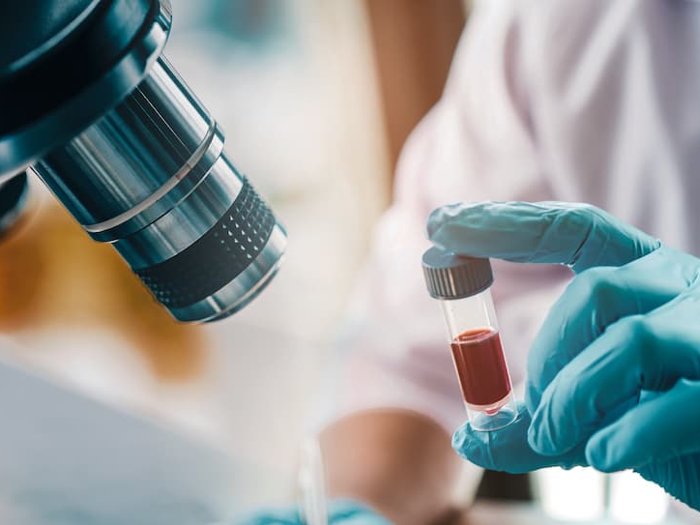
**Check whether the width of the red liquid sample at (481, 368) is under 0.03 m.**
Yes

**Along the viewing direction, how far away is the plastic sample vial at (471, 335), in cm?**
49.6

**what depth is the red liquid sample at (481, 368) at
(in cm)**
49.1

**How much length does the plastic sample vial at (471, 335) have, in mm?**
56

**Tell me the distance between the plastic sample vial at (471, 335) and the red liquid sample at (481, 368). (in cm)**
1.1

